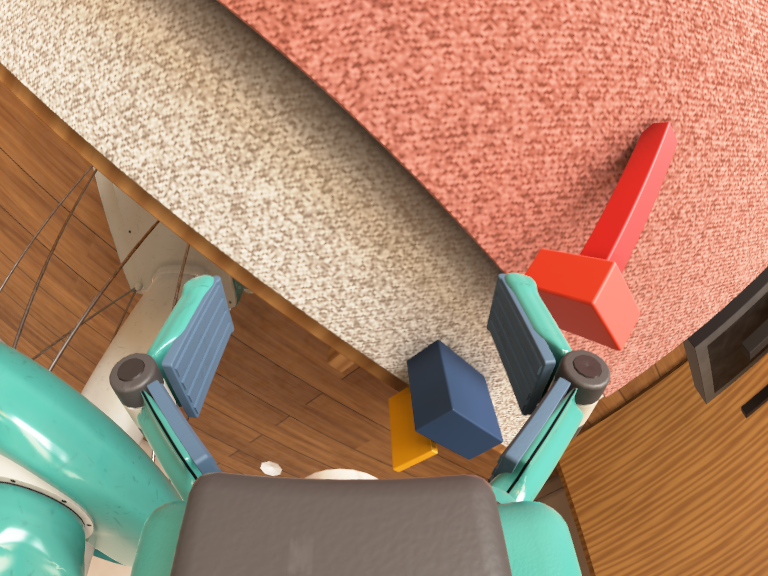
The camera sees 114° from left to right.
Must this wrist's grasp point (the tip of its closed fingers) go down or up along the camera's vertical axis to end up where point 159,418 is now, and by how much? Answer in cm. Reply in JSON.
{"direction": "down", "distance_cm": 2.6}

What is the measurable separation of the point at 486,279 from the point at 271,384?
1371 millimetres

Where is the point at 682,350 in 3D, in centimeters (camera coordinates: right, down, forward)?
(156.9, 32.8, 158.8)

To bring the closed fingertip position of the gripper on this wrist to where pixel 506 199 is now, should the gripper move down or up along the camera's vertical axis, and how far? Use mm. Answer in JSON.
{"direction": "up", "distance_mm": 71}

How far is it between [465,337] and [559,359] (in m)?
0.30

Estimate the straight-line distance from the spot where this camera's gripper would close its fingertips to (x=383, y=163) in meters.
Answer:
0.18

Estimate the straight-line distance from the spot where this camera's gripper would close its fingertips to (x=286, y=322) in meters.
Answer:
1.26

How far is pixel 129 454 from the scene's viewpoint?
0.32 metres

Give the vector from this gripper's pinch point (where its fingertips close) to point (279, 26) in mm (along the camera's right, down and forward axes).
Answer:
(-56, -168, 61)

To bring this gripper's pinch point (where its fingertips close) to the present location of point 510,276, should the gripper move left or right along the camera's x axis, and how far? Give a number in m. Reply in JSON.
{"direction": "right", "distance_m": 0.052}

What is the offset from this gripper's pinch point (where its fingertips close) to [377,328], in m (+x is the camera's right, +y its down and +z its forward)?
(0.002, 0.036, 0.246)

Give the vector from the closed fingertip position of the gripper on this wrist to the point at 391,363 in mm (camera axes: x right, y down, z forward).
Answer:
(17, 77, 276)

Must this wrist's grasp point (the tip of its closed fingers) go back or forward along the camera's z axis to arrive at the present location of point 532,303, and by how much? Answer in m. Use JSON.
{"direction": "back", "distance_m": 0.021}

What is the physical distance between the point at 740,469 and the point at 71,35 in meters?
2.28

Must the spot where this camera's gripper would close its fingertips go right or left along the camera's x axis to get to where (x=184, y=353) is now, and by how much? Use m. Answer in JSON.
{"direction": "left", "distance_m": 0.047}

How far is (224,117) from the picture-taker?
0.846ft

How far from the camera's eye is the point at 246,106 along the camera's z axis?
255 millimetres

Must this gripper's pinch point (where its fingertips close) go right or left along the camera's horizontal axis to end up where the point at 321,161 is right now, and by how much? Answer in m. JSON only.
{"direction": "left", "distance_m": 0.039}

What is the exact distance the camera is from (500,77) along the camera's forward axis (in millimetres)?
221

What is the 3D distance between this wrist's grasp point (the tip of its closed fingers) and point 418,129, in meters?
0.16
